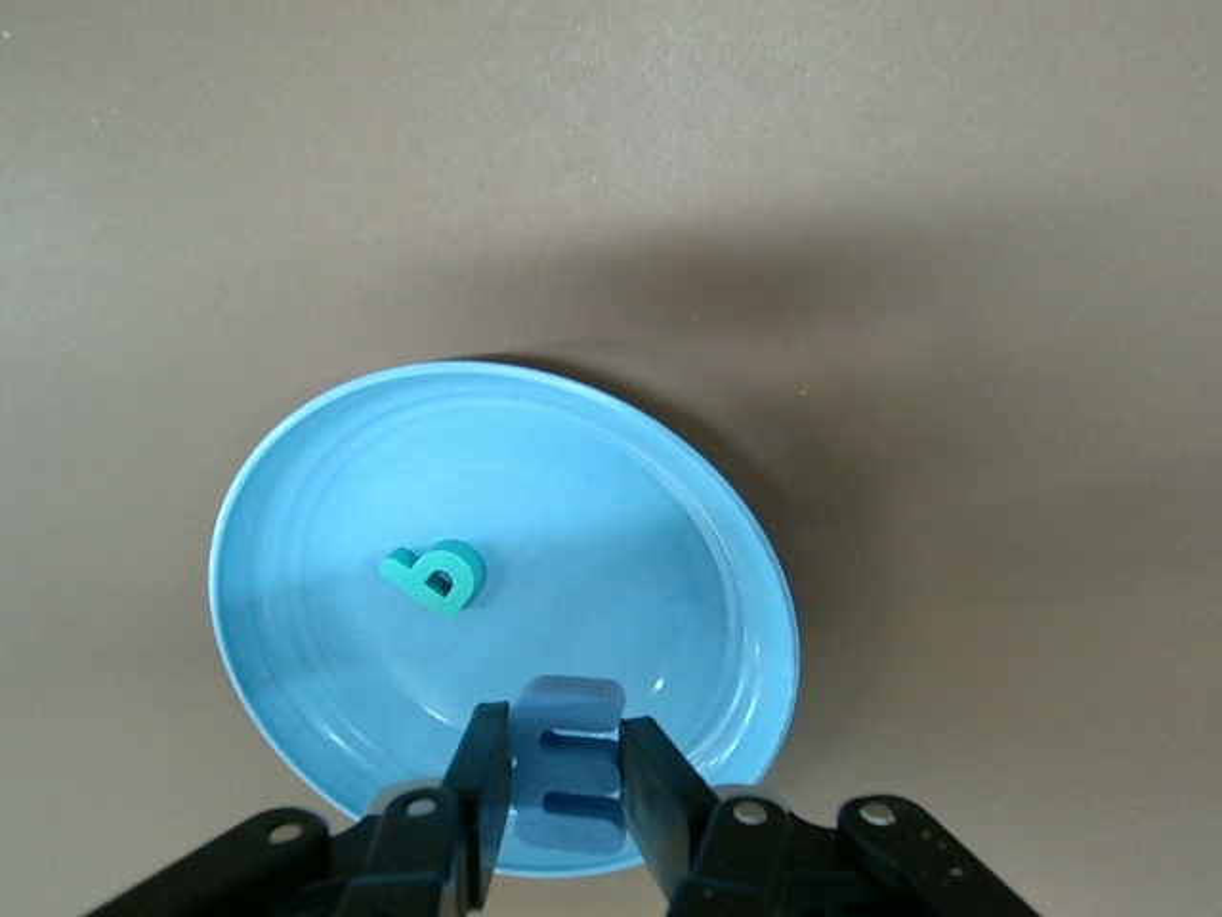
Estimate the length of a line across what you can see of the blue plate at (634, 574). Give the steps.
Real size ~ 18.7 cm
Edge pixels: (210, 604), (775, 557)
Apparent size = sqrt((775 - 210)**2 + (604 - 557)**2) = 567 px
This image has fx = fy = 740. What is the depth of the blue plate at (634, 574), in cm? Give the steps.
Distance = focal length * real size / apparent size = 740 * 18.7 / 567 = 24.4 cm
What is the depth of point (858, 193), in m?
0.20
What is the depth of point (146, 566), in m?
0.28
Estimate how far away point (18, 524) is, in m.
0.28
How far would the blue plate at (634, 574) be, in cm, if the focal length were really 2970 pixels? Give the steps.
Distance = focal length * real size / apparent size = 2970 * 18.7 / 567 = 98.0 cm
